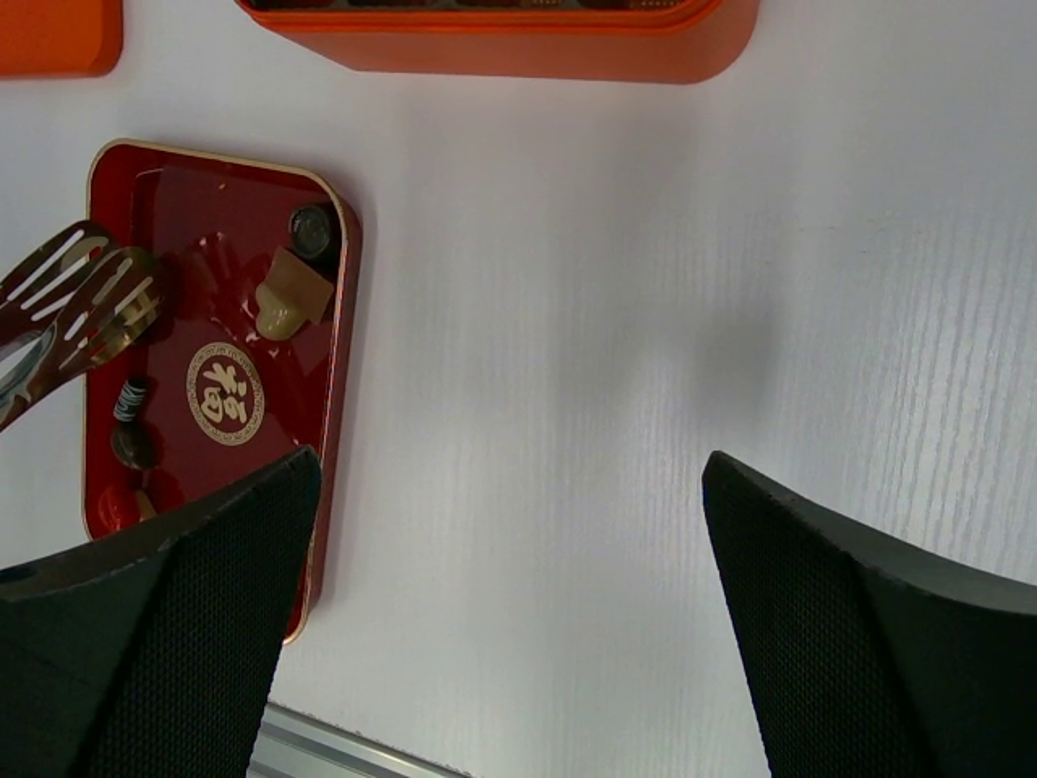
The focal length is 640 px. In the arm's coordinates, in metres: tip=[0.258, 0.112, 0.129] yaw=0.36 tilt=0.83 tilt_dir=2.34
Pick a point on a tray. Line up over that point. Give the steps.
Tray: pixel (211, 214)
Spot straight below the gripper: (630, 400)
Gap right in the image ≈ -0.220 m
Gap up in the image ≈ 0.082 m
Image right, in the arm's axes = (cos(yaw), sin(yaw)) = (cos(0.36), sin(0.36)) = (0.936, 0.352)
Image up, in the arm's axes = (-sin(yaw), cos(yaw)) = (-0.352, 0.936)
Move = gap right × image right + gap up × image up = -0.220 × (0.936, 0.352) + 0.082 × (-0.352, 0.936) = (-0.235, -0.001) m
Goal = tip + move = (0.258, 0.112) + (-0.235, -0.001) = (0.023, 0.111) m
Length of the move = √((-0.235)² + (-0.001)²) = 0.235 m
Lined up already (within 0.02 m)? 0.235 ≥ 0.02, so no
